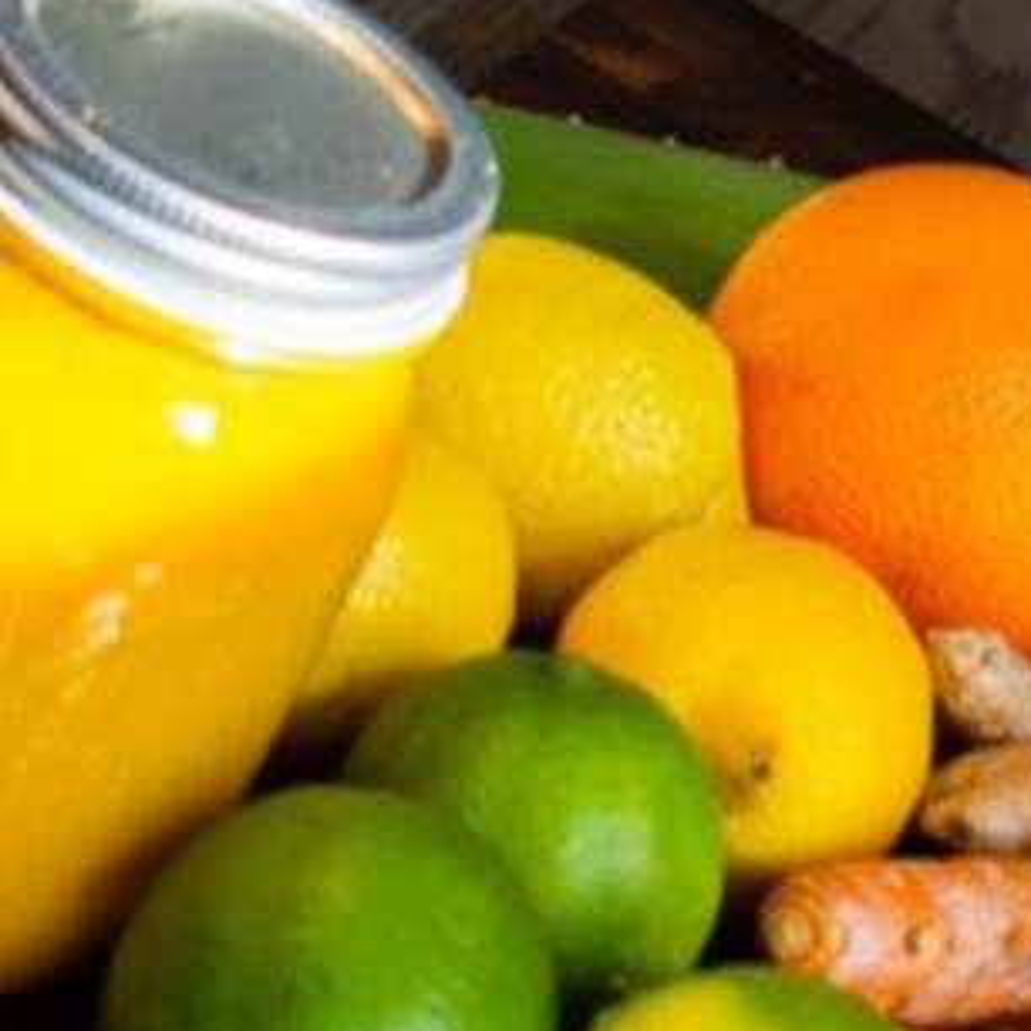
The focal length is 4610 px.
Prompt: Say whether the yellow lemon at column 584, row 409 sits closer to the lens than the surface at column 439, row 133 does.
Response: no

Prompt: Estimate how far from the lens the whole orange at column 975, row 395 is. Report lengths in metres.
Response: Its depth is about 0.730 m.

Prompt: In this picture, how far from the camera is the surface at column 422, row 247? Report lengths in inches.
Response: Depth: 21.9 in.

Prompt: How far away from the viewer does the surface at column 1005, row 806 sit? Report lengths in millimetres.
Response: Looks like 704 mm.

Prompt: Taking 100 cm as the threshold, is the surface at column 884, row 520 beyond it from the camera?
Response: no

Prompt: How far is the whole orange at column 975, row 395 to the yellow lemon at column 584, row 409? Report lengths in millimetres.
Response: Looks like 68 mm.

